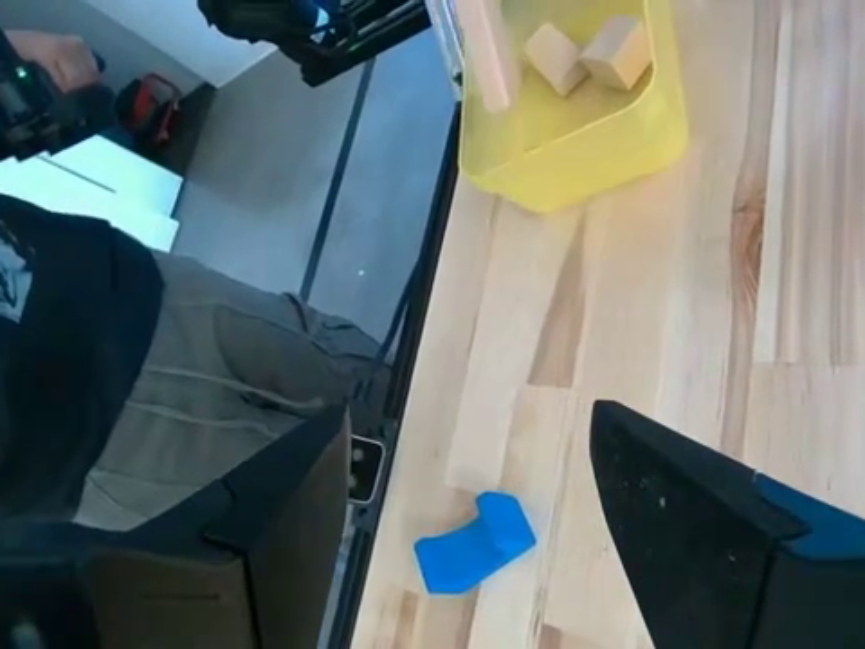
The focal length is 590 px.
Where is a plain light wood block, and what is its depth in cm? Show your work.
Pixel: (552, 51)
Opposite edges: (541, 73), (573, 42)
Apparent span = √((573 − 541)² + (73 − 42)²) = 45 px
True span ≈ 3.0 cm
Distance from the camera = focal length × true span / apparent span = 590 × 3.0 / 45 = 39.3 cm
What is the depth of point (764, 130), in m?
0.312
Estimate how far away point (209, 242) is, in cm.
301.3
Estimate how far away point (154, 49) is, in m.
3.605
